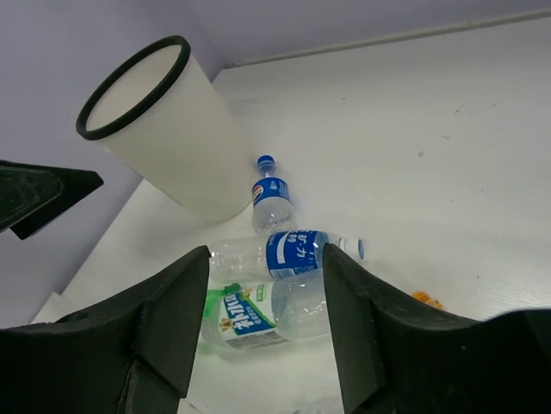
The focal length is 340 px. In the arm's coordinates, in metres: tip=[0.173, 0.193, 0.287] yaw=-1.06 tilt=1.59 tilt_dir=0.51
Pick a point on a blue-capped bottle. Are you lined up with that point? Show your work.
Blue-capped bottle: pixel (272, 213)
Where the gripper would land if lowered straight down: (401, 388)
Error right in the image ≈ -0.113 m
Error up in the image ≈ 0.225 m
Image right, in the arm's axes = (cos(yaw), sin(yaw)) = (cos(-1.06), sin(-1.06)) = (0.489, -0.872)
Image up, in the arm's axes = (-sin(yaw), cos(yaw)) = (0.872, 0.489)
Move = error right · image right + error up · image up = -0.113 · (0.489, -0.872) + 0.225 · (0.872, 0.489) = (0.141, 0.209) m
Goal = tip + move = (0.173, 0.193) + (0.141, 0.209) = (0.314, 0.402) m
Length of the move = √(0.141² + 0.209²) = 0.252 m
Lined up (within 0.02 m)? 0.252 ≥ 0.02, so no
